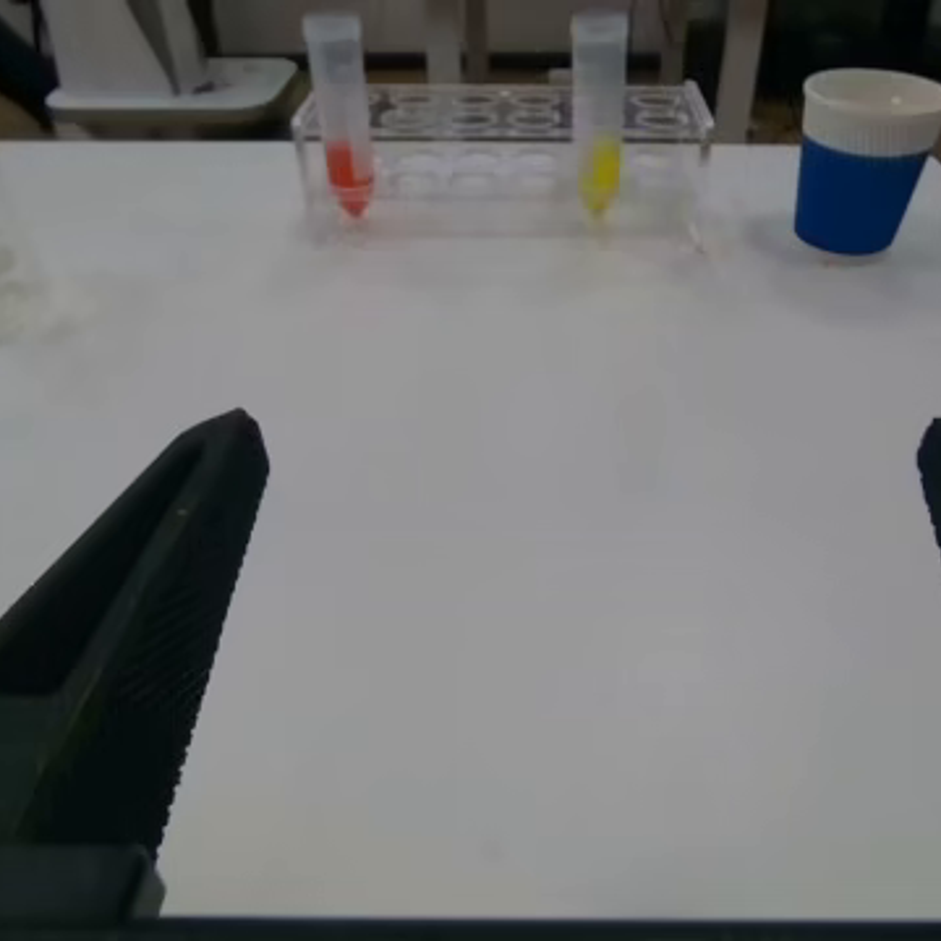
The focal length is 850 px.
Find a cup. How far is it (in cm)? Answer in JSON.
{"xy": [876, 113], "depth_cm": 43.6}
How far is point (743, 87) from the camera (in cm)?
172.3
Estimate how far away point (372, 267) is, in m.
0.501
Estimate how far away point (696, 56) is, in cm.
277.5
